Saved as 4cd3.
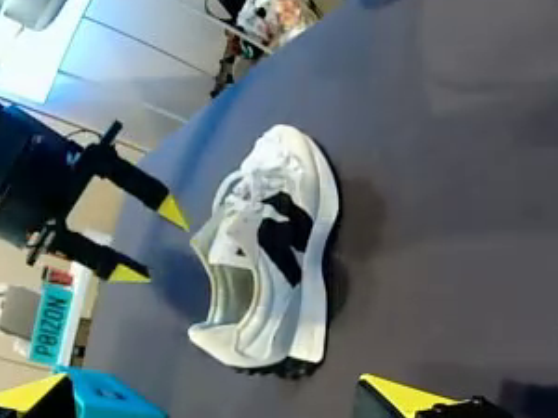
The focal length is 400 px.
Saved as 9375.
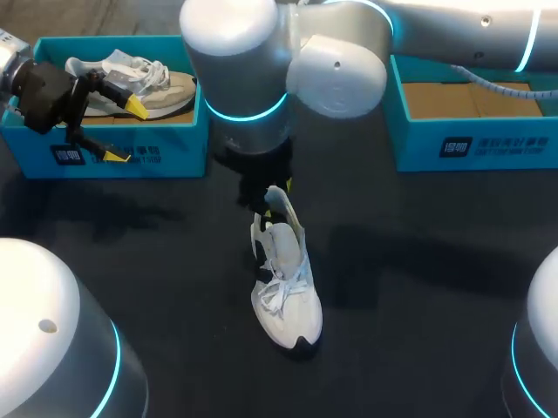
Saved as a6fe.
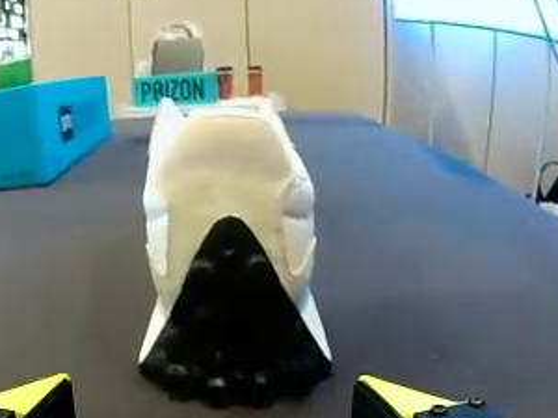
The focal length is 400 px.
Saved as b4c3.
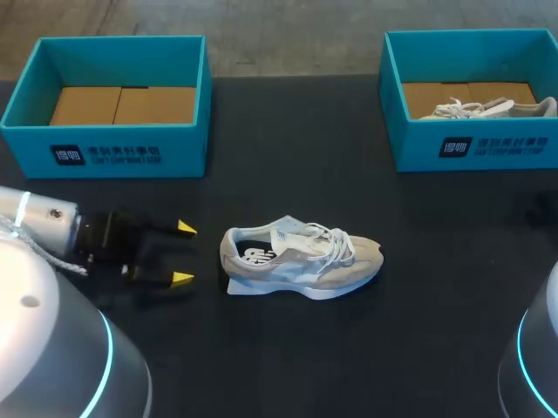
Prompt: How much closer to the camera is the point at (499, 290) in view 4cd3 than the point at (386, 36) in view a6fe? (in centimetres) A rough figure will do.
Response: 184 cm

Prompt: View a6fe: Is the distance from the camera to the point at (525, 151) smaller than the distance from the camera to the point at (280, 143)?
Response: No

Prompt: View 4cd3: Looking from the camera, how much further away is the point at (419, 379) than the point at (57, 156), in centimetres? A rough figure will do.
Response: 5 cm

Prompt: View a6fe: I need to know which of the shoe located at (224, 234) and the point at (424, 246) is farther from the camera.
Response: The point at (424, 246)

